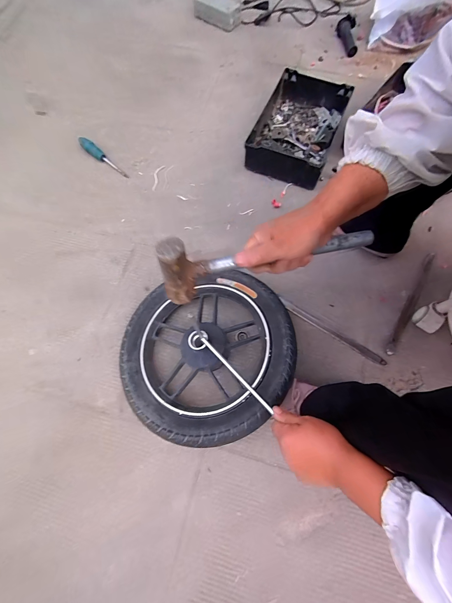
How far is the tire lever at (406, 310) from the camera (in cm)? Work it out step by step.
Edges: (433, 254), (388, 355)
Actual size parallel to the image plane: about 25.8 cm
Apparent size = sqrt((433 - 388)^2 + (355 - 254)^2) = 111 px
Focal length: about 270 px
Distance from the camera = focal length * actual size / apparent size = 270 * 25.8 / 111 = 62.8 cm
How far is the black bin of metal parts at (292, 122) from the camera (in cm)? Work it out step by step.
Edges: (315, 77), (275, 180)
Actual size parallel to the image plane: about 31.1 cm
Apparent size = sqrt((315 - 275)^2 + (180 - 77)^2) = 110 px
Distance from the camera = focal length * actual size / apparent size = 270 * 31.1 / 110 = 76.3 cm
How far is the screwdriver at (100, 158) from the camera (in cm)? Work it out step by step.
Edges: (80, 136), (126, 178)
Actual size parallel to the image plane: about 17.7 cm
Apparent size = sqrt((126 - 80)^2 + (178 - 136)^2) = 62 px
Distance from the camera = focal length * actual size / apparent size = 270 * 17.7 / 62 = 77.1 cm
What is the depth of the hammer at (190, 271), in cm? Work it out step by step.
Edges: (154, 248), (373, 241)
Actual size parallel to the image plane: about 29.1 cm
Apparent size = sqrt((373 - 154)^2 + (248 - 241)^2) = 219 px
Distance from the camera = focal length * actual size / apparent size = 270 * 29.1 / 219 = 35.9 cm
